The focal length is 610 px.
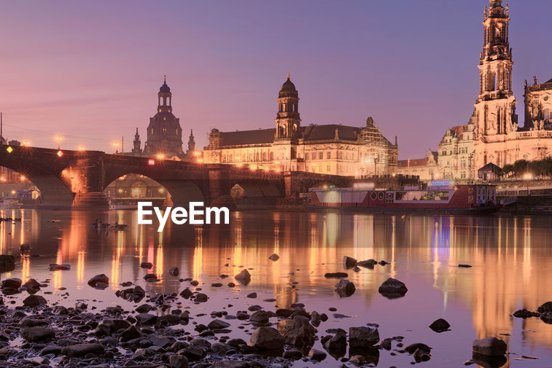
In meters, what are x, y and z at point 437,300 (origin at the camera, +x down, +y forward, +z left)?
(3.22, 16.75, -4.43)

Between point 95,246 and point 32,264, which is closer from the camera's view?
point 32,264

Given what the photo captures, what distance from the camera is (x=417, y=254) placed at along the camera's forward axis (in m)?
32.4

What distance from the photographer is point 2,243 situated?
36622mm

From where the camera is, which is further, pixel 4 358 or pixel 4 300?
pixel 4 300

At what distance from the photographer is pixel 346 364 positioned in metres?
9.52

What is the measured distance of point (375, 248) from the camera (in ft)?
123

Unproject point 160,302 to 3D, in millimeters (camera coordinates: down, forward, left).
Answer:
(2961, 14916, 2884)

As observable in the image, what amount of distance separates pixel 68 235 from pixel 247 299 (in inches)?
1292

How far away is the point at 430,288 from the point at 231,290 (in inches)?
247

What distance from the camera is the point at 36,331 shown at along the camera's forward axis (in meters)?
10.5

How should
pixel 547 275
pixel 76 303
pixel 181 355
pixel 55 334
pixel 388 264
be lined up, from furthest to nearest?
pixel 388 264 → pixel 547 275 → pixel 76 303 → pixel 55 334 → pixel 181 355

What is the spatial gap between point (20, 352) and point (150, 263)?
51.5ft

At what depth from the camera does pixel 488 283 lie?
2071cm

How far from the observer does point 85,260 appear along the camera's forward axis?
87.4 ft

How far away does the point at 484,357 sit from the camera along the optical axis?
401 inches

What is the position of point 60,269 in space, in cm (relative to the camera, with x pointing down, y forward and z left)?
(325, 2276, 818)

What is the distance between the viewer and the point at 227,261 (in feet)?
89.5

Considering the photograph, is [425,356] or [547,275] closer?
[425,356]

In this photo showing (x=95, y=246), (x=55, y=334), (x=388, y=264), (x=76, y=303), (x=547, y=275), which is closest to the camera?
(x=55, y=334)

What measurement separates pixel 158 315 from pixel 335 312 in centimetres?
421

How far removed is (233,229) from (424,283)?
34976 mm

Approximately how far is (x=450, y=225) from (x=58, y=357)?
62336mm
